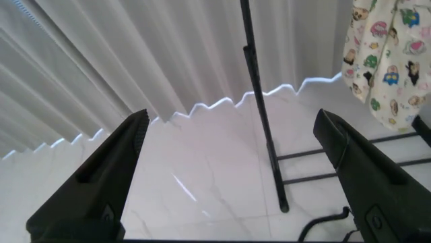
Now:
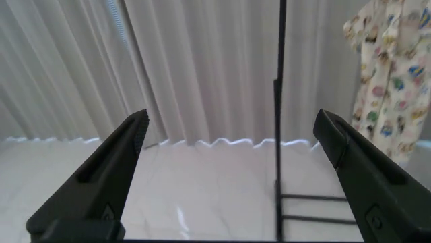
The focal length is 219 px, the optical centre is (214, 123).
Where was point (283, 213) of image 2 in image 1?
[283, 178]
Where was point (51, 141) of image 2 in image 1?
[11, 155]
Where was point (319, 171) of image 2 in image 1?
[309, 118]
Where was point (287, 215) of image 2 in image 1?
[287, 180]
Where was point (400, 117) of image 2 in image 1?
[411, 63]
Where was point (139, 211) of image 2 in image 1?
[133, 213]
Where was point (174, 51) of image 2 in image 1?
[106, 20]
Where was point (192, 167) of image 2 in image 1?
[175, 147]
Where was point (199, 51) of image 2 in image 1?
[138, 12]
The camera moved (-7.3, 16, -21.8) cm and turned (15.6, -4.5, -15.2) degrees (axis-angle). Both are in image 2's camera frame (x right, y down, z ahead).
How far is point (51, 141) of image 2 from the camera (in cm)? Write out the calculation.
Match in image 1: (11, 155)
Lens distortion: too large to triangulate
Estimated depth ≈ 215.7 cm
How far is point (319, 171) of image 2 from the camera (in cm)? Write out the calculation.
Match in image 1: (309, 118)
Lens distortion: small
Without the rotation = (309, 118) rotated by (-15.6, 4.5, 15.2) degrees = (325, 209)
Disparity in y = 209 - 171 = 38 px
Pixels from centre = 209 - 123 = 86 px
Depth = (focal length × move down - pixels from centre × move ahead) / disparity = (219 × 16 - 86 × (-21.8)) / 38 = (3504 - (-1874.8)) / 38 = 5378.8 / 38 = 141.5 cm
